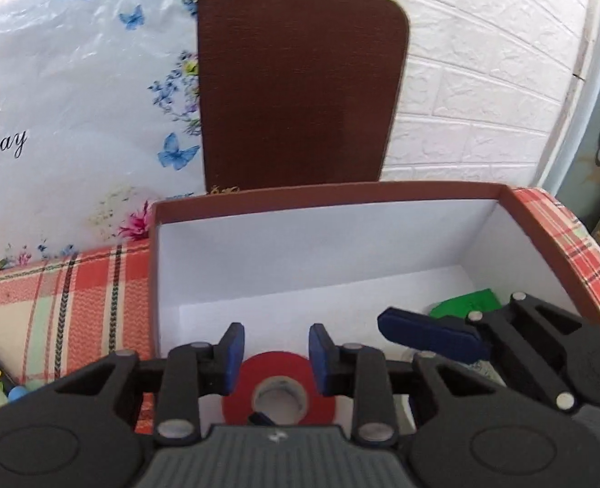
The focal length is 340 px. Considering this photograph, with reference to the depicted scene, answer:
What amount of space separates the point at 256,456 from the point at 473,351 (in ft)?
0.348

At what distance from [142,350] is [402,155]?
0.368 metres

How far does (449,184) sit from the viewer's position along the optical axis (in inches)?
9.45

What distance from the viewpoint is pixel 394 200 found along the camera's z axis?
0.766 ft

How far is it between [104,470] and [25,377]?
223mm

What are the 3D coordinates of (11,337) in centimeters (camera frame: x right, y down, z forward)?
(-23.5, 7.6, 19.4)

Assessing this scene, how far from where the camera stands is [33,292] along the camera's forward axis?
23.1 cm

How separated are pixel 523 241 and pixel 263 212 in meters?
0.213

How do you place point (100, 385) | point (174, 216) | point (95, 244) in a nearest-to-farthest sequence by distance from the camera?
point (100, 385) < point (174, 216) < point (95, 244)

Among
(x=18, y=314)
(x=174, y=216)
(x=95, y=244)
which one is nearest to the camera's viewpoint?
(x=174, y=216)

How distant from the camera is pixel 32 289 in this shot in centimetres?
23.3

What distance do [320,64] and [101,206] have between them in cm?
23.5

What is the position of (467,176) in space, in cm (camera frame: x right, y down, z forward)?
(27.8, -11.0, 50.3)

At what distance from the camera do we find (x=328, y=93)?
0.966ft

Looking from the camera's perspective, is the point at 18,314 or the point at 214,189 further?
the point at 214,189

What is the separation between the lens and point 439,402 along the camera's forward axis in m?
0.067

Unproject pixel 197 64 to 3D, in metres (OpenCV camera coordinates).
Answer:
(-0.078, -0.142, 0.232)

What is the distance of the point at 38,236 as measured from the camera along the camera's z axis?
255 millimetres

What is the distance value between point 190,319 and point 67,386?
0.590ft

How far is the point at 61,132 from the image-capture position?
0.693ft

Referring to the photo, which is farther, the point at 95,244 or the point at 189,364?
the point at 95,244

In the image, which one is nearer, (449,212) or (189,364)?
(189,364)

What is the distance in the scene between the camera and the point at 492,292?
0.279m
